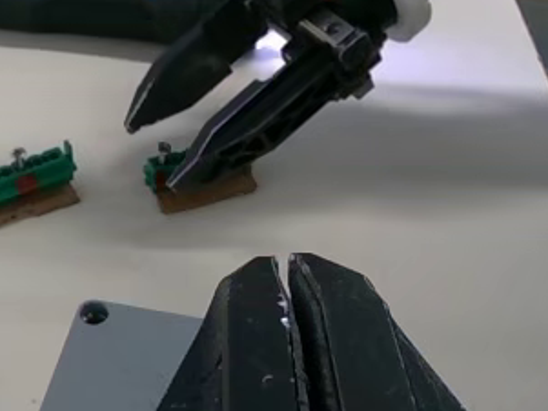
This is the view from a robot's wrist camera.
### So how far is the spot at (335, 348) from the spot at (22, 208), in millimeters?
237

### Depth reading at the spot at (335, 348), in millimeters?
71

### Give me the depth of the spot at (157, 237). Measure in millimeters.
284

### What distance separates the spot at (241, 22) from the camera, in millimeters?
297

